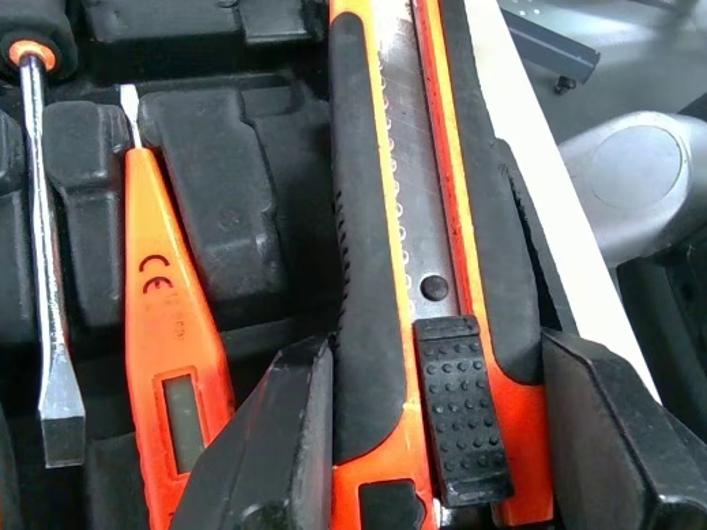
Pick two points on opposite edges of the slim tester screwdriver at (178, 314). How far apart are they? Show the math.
Physical span ≈ 1.5 cm
Edge pixels: (126, 321), (208, 311)
Span in pixels = √((208 - 126)² + (321 - 311)²) = 83 px
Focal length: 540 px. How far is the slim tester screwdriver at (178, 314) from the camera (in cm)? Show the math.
Depth = focal length × physical span / span in pixels = 540 × 1.5 / 83 = 9.8 cm
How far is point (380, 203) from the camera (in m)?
0.105
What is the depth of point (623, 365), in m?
0.079
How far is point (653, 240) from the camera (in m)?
0.318
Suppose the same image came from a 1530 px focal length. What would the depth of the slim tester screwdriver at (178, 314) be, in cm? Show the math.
Depth = focal length × physical span / span in pixels = 1530 × 1.5 / 83 = 27.7 cm
